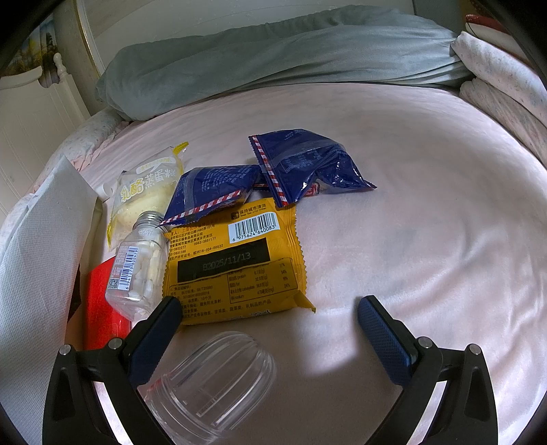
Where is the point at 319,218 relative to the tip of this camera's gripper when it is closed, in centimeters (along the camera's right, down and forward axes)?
(3.2, -4.8, 0.1)

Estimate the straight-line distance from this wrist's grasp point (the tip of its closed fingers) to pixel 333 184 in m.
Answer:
0.085

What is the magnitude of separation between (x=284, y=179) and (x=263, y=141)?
0.044 m

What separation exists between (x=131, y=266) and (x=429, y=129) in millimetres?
330

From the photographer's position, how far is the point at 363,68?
0.324 meters

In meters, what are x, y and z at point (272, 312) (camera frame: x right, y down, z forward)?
(0.003, 0.037, 0.098)

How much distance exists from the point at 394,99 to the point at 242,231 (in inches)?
13.48

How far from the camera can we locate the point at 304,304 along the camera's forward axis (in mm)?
98

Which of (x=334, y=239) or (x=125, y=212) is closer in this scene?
(x=334, y=239)

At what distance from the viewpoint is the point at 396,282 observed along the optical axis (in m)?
0.094

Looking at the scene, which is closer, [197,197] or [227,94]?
[197,197]

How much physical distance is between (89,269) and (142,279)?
4.50 inches

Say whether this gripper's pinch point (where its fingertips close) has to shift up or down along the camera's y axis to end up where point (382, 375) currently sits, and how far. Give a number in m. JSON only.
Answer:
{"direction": "down", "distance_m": 0.027}

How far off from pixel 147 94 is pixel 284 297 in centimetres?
63.9

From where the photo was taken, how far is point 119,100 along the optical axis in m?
0.437

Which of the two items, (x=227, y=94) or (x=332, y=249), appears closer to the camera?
(x=332, y=249)

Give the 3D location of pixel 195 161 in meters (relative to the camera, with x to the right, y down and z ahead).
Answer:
(-0.081, -0.084, 0.217)

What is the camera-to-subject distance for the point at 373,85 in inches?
12.16

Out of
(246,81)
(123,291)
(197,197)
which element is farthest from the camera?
(246,81)

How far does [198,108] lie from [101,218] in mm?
320

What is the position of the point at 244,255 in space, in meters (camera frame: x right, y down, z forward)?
(-0.012, 0.010, 0.110)

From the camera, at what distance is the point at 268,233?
11.5 cm

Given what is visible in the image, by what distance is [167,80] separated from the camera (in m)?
0.400

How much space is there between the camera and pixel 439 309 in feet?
0.255

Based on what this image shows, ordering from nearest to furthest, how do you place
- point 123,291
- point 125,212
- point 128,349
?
1. point 128,349
2. point 123,291
3. point 125,212

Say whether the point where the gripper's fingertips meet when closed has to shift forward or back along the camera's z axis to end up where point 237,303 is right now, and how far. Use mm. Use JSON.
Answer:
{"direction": "back", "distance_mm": 31}

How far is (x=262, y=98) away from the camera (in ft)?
1.066
